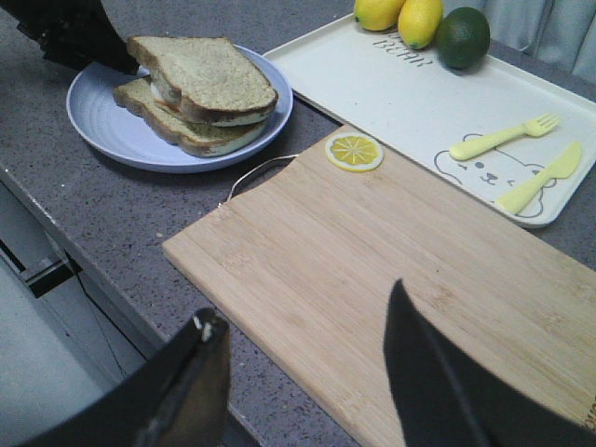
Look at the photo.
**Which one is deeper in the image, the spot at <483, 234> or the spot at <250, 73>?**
the spot at <250, 73>

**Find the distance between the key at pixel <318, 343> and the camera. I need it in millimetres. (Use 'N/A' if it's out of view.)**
N/A

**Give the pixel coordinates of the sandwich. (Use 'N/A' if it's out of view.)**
<200, 91>

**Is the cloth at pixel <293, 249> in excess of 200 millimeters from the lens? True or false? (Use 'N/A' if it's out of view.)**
N/A

